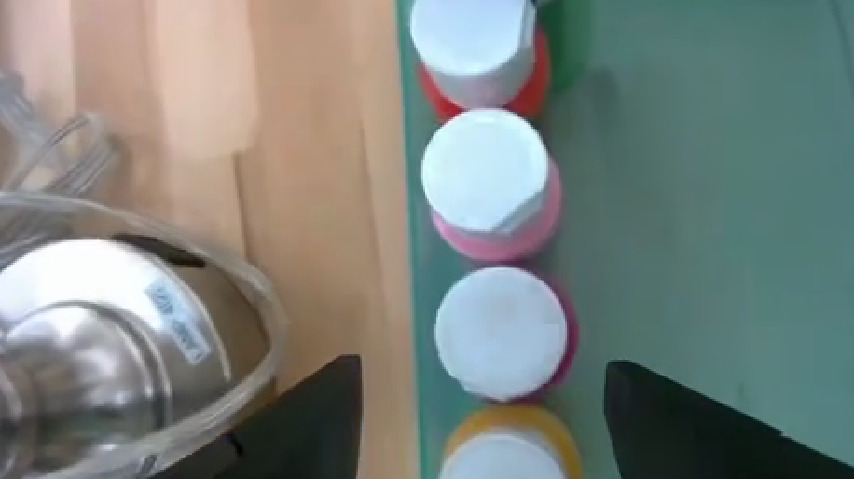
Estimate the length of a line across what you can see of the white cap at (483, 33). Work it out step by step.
True size ≈ 2.6 cm
Endpoints: (411, 33), (532, 33)
Apparent size = 532 - 411 = 121 px
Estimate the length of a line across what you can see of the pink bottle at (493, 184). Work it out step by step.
True size ≈ 2.7 cm
Endpoints: (430, 206), (554, 165)
Apparent size = sqrt((554 - 430)^2 + (206 - 165)^2) = 131 px
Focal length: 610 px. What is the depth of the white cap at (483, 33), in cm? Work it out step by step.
Distance = focal length * true size / apparent size = 610 * 2.6 / 121 = 13.1 cm
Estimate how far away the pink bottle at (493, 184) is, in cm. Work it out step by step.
Distance = focal length * true size / apparent size = 610 * 2.7 / 131 = 12.6 cm
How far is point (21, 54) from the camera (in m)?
0.278
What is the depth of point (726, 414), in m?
0.081
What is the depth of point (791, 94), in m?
0.210
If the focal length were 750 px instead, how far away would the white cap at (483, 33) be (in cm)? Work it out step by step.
Distance = focal length * true size / apparent size = 750 * 2.6 / 121 = 16.1 cm
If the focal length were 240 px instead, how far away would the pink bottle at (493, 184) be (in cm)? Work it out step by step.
Distance = focal length * true size / apparent size = 240 * 2.7 / 131 = 4.9 cm
